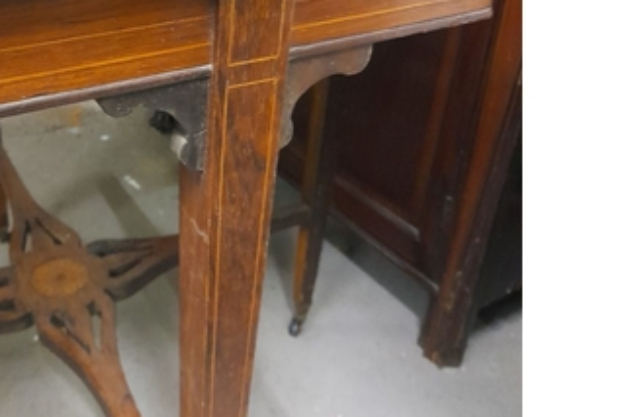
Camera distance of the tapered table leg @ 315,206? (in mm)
1909 mm
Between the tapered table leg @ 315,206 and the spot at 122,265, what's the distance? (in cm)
35.1 cm
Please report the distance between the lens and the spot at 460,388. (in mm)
1880 mm
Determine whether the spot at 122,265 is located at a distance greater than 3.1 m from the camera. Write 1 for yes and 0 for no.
0
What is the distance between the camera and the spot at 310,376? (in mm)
1907 mm
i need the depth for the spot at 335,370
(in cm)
192.0 cm
